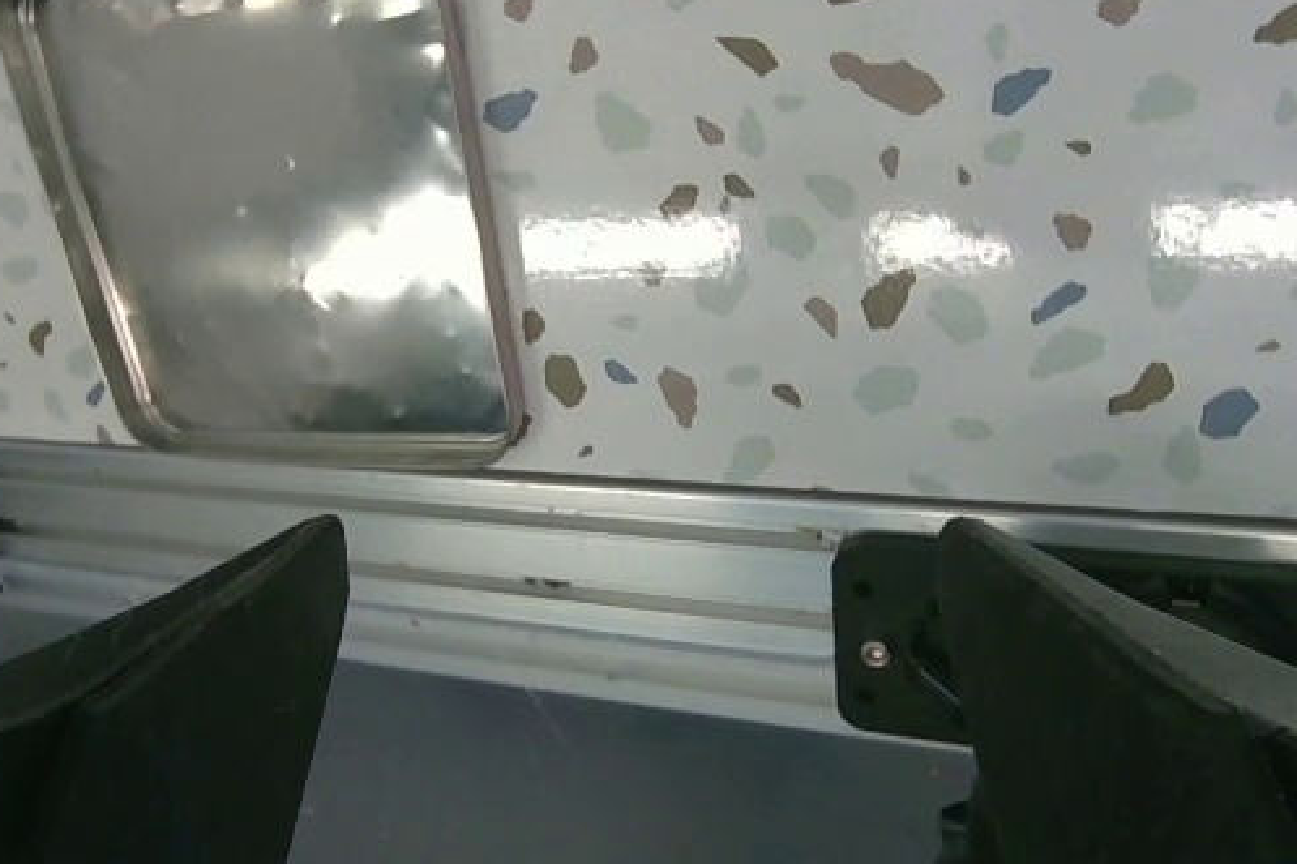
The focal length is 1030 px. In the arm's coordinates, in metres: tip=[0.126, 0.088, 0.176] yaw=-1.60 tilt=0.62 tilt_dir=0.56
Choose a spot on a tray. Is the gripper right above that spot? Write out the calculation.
Tray: pixel (244, 97)
Spot straight below the gripper: (859, 281)
Offset right in the image ≈ -0.213 m
Offset up in the image ≈ 0.046 m
Image right, in the arm's axes = (cos(yaw), sin(yaw)) = (cos(-1.60), sin(-1.60)) = (-0.029, -1.000)
Image up, in the arm's axes = (-sin(yaw), cos(yaw)) = (1.000, -0.029)
Move = offset right × image right + offset up × image up = -0.213 × (-0.029, -1.000) + 0.046 × (1.000, -0.029) = (0.052, 0.212) m
Goal = tip + move = (0.126, 0.088) + (0.052, 0.212) = (0.178, 0.300) m
Length of the move = √(0.052² + 0.212²) = 0.218 m
Lined up (within 0.02 m)? 0.218 ≥ 0.02, so no
